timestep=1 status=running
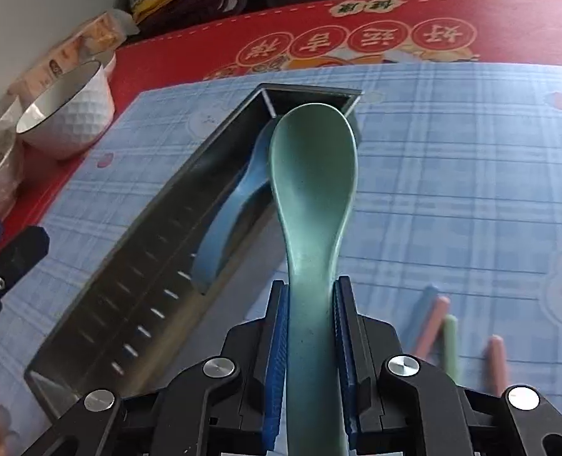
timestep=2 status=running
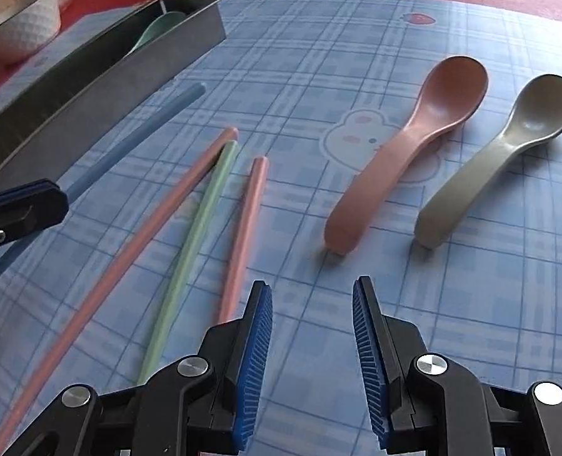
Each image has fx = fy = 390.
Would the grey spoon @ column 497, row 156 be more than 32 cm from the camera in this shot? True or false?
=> false
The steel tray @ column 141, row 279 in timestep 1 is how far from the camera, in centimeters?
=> 25.5 cm
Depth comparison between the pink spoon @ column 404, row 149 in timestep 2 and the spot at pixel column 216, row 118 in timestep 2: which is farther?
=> the spot at pixel column 216, row 118 in timestep 2
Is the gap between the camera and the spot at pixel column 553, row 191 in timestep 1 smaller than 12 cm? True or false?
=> false
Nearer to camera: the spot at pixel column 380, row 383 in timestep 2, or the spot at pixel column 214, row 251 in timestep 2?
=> the spot at pixel column 380, row 383 in timestep 2
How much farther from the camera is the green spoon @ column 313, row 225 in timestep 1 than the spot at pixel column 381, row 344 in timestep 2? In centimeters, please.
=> 4.9 cm
